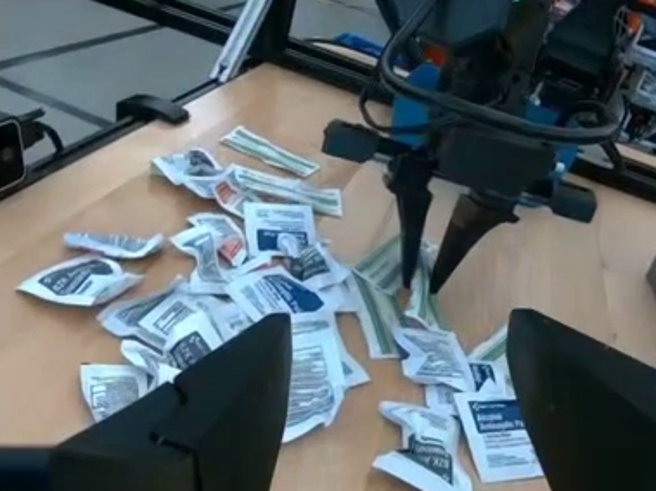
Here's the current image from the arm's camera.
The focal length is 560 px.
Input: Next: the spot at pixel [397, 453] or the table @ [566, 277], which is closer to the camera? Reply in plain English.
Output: The spot at pixel [397, 453] is the nearer one.
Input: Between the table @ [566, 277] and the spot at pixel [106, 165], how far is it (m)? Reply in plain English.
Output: About 0.383 m apart.
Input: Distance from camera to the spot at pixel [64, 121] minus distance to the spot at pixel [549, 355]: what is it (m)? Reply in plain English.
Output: That's about 2.025 m.
